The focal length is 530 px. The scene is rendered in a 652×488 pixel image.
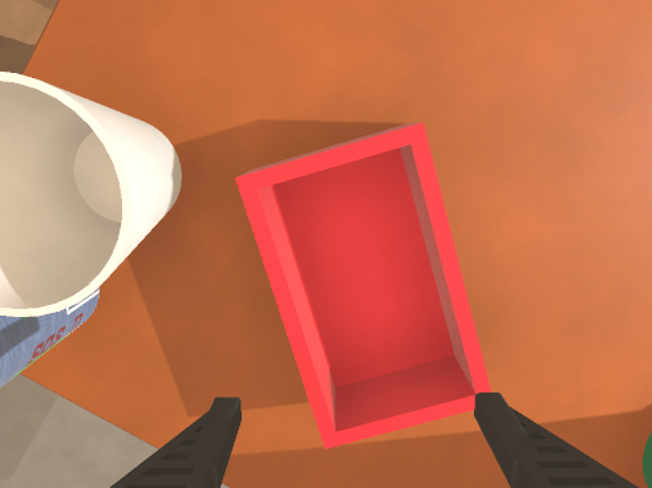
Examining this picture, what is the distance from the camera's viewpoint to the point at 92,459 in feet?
4.31

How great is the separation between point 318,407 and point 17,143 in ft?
0.60

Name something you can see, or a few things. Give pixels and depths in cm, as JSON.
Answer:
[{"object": "cup", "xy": [29, 191], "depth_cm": 25.1}, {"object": "tray", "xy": [368, 283], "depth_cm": 29.7}]

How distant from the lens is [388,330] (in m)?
0.30

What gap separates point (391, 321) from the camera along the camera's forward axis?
0.30 m

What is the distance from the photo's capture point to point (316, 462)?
32.5 centimetres

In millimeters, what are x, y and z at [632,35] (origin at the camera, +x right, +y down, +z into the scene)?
(158, -108, 270)

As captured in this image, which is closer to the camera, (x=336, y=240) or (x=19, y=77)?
(x=19, y=77)

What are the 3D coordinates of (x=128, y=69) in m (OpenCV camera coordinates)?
(-0.103, -0.091, 0.277)

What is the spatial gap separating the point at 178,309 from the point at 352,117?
0.14 meters

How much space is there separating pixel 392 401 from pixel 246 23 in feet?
0.69

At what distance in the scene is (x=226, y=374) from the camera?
1.027ft

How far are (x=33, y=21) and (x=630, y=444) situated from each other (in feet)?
2.93

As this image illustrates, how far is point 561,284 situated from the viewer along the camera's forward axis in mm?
299

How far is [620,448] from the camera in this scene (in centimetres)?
32.0

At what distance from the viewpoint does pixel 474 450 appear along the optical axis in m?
0.32
